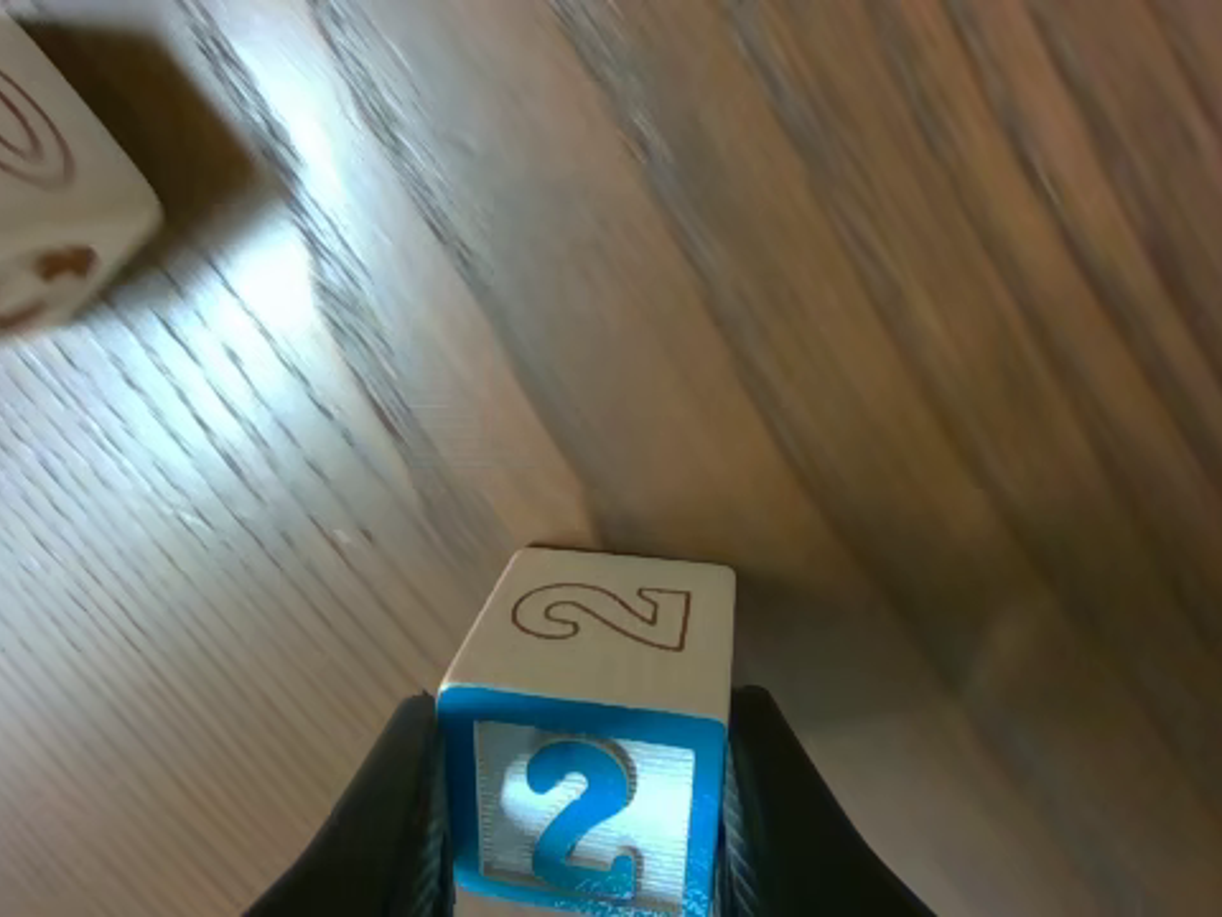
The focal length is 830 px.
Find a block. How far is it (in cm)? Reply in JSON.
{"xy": [584, 691], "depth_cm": 7.8}
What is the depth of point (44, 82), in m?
0.100
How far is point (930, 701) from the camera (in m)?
0.106
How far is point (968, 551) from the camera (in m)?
0.098
